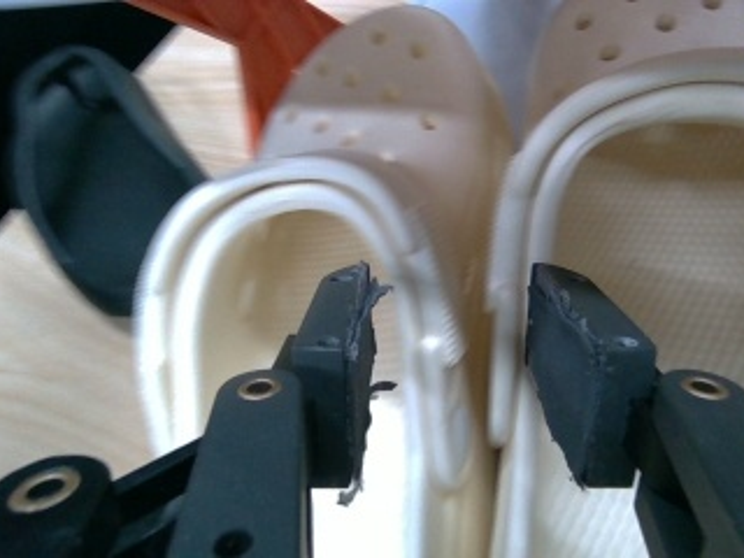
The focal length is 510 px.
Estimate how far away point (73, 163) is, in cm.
33.1
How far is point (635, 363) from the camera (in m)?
0.071
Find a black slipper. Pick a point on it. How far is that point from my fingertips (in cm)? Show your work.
Where the fingertips would meet: pixel (450, 308), depth ≈ 11.2 cm
Black slipper: pixel (105, 170), depth ≈ 31.5 cm
Forward = object depth − fingertip depth = 31.5 − 11.2 = 20.3 cm
Right of the fingertips ≈ -20.0 cm
Down from the fingertips ≈ -7.4 cm
Total distance = √(forward² + right² + down²) = √(20.3² + (-20.0)² + (-7.4)²) = 29.4 cm
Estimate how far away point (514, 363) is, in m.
0.103
